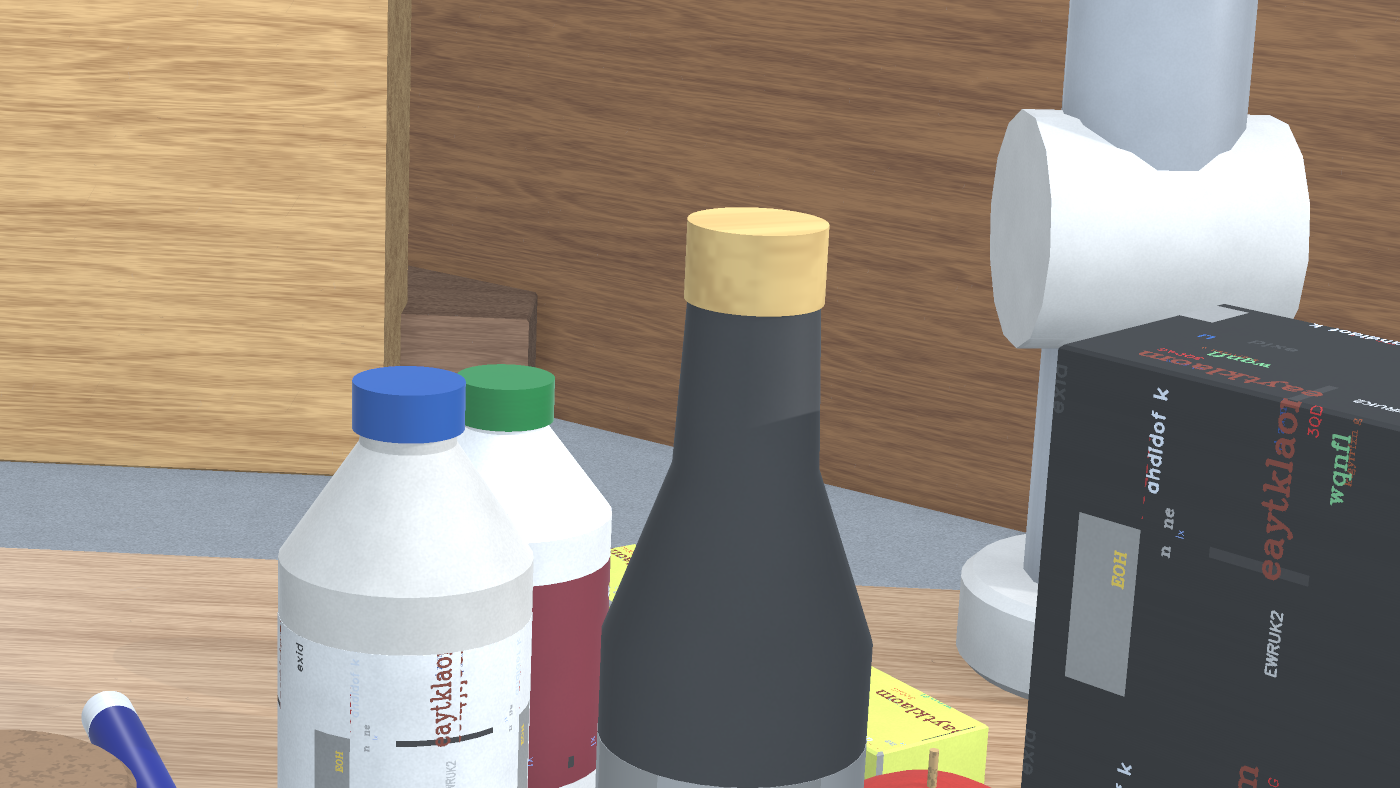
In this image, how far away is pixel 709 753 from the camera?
524 mm

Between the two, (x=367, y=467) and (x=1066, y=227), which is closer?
(x=367, y=467)

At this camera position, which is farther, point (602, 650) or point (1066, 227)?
point (1066, 227)

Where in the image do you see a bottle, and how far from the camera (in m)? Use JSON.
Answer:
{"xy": [405, 608], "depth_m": 0.639}

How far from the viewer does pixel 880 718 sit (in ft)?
2.515

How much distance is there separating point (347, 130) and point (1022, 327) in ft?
9.257

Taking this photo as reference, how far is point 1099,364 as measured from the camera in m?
0.493

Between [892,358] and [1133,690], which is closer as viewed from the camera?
[1133,690]

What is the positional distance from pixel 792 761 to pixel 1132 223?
1.191ft

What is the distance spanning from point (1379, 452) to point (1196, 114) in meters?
0.404

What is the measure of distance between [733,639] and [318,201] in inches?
124.98

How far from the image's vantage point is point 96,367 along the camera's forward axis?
3694 mm

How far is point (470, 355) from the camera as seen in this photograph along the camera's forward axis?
3898 millimetres

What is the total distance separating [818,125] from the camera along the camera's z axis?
3.696m

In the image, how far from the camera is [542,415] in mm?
748

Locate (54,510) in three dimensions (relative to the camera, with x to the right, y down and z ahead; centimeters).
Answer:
(-91.7, 16.5, 352.7)

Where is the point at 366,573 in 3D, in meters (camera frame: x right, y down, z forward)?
(-0.086, 0.046, 0.641)

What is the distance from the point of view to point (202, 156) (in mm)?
3609
